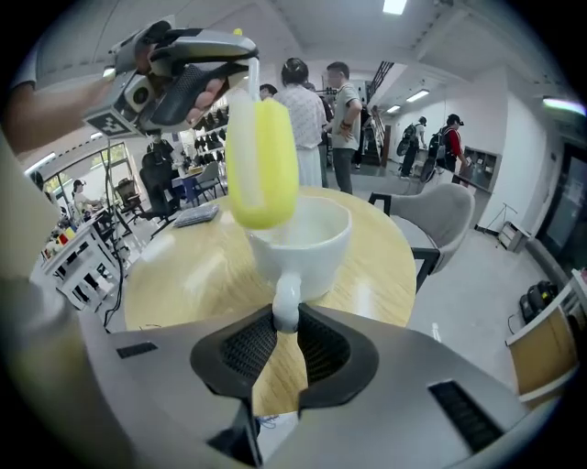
Comparing how far the spot at pixel (227,233) and the spot at pixel (384,150) are from the camera, the farther is the spot at pixel (384,150).
Comparing how far the spot at pixel (337,289) and the spot at pixel (374,315) are from the camera, the farther is the spot at pixel (337,289).
Comparing how far the spot at pixel (384,202) and the spot at pixel (359,322) are from the camera, the farther is the spot at pixel (384,202).
As the crow flies, the spot at pixel (337,289) to the spot at pixel (166,213) is 2.17 m.
As the crow flies, the spot at pixel (374,315) to the spot at pixel (227,233) is 0.29 m.
The 3D distance between the spot at pixel (384,202) and the spot at pixel (384,150) comes to 4.24 m.
The spot at pixel (166,213) sits 1.46 m from the camera.
